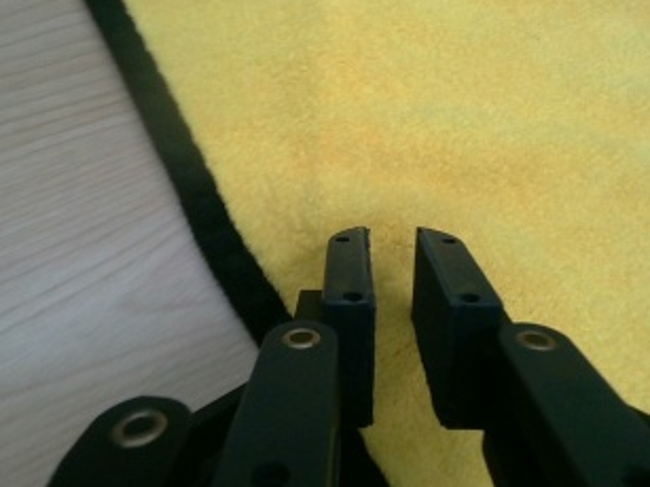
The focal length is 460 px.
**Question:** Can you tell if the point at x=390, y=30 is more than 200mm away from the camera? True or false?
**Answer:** False

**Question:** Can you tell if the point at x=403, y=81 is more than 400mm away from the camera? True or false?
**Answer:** False

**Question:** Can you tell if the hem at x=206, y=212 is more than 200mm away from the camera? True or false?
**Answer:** False

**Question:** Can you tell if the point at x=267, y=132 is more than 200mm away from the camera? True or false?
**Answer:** False

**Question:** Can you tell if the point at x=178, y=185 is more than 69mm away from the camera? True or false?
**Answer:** True

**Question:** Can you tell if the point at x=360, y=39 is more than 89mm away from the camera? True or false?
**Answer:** True

